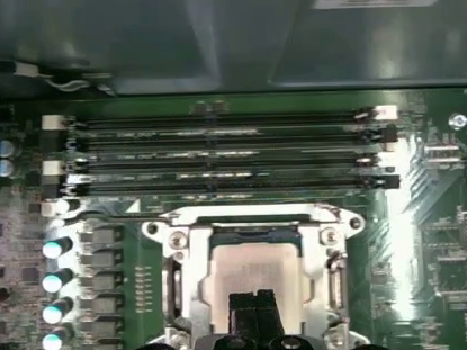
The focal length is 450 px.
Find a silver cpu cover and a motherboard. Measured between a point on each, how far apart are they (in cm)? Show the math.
Silver cpu cover: at (223, 251), depth ≈ 20.0 cm
Motherboard: at (96, 225), depth ≈ 20.8 cm
Gap in the image plane ≈ 6.0 cm
Depth gap = 20.8 - 20.0 = 0.8 cm
Straight-line distance = √(gap in the image plane² + depth gap²) = √(6.0² + 0.8²) = 6.1 cm
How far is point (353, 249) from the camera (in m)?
0.21
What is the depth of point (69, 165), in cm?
20.0
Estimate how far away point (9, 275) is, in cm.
20.8
